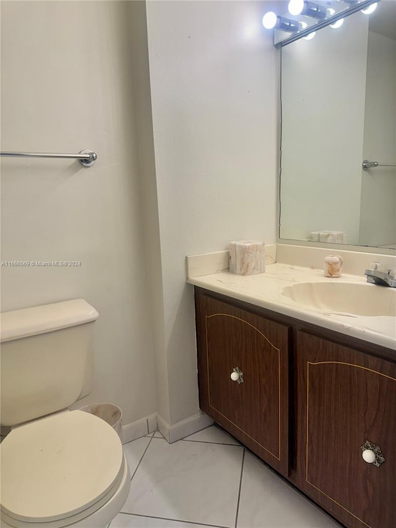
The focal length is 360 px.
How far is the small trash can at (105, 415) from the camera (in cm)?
152.8
